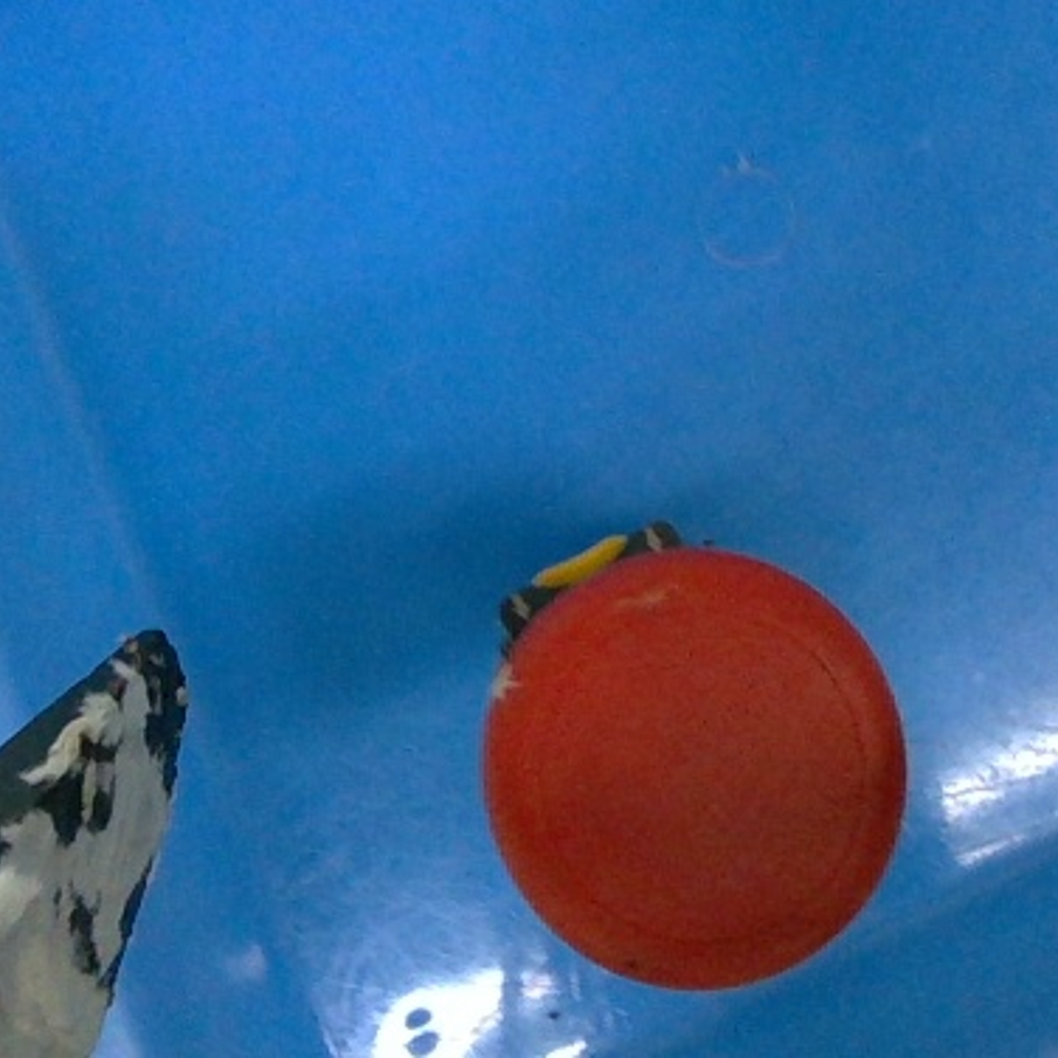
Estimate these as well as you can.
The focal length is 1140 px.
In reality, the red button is 3.8 centimeters wide.
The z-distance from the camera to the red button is 10.0 centimeters.
